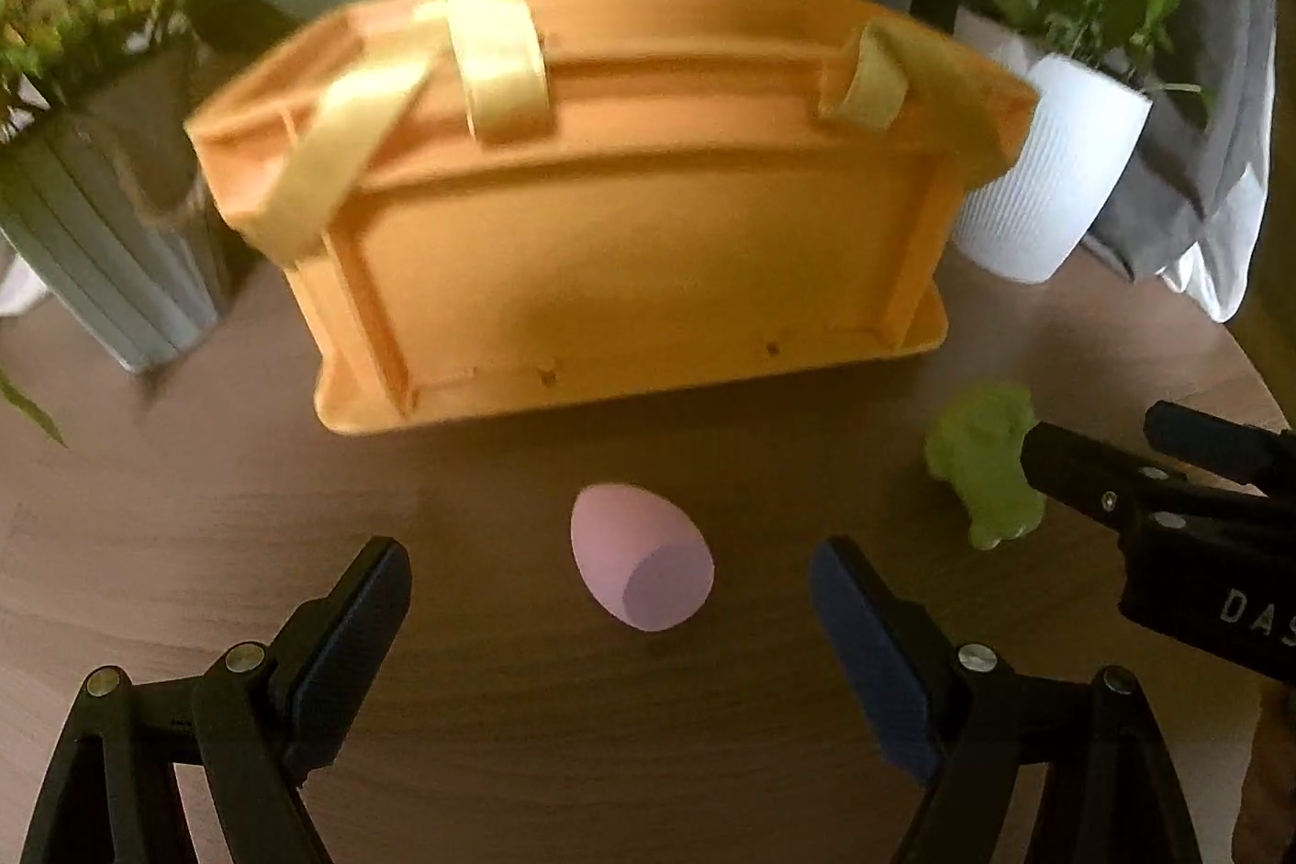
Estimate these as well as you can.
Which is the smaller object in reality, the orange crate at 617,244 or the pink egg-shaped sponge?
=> pink egg-shaped sponge
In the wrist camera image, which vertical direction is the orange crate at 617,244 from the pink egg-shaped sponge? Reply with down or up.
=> up
